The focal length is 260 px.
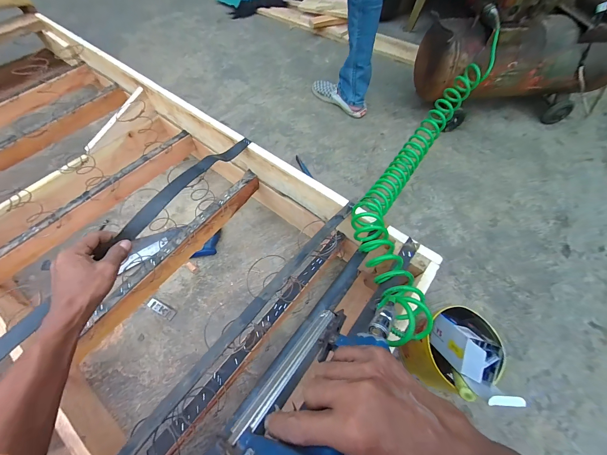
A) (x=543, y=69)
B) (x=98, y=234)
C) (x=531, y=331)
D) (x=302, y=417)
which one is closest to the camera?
(x=302, y=417)

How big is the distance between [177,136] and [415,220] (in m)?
0.785

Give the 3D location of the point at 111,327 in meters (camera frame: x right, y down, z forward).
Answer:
(-0.398, 0.207, 0.531)

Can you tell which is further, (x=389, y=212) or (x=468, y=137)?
(x=468, y=137)

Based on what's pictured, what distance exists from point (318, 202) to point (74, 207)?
62.7 centimetres

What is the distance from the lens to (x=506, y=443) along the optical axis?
1.817ft

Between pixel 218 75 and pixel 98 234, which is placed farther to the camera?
pixel 218 75

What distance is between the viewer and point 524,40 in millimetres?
739

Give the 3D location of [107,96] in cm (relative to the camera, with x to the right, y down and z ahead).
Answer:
(-68.6, -46.0, 90.2)

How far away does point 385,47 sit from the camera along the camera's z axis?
1299mm

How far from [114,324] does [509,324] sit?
0.957 metres

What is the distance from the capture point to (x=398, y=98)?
46.68 inches

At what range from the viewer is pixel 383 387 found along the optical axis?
0.660ft

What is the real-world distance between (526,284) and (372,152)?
61.7cm

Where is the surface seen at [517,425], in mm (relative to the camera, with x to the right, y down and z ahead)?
(471, 436, 566)

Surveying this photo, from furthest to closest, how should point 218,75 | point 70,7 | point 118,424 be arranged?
point 70,7, point 218,75, point 118,424

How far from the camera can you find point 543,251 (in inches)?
31.39

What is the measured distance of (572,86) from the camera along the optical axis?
0.791 metres

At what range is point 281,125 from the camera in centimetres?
100.1

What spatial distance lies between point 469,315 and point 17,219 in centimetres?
115.1

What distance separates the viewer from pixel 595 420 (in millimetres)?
595

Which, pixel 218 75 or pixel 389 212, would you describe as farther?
pixel 218 75

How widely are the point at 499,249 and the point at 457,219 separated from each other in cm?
15.0
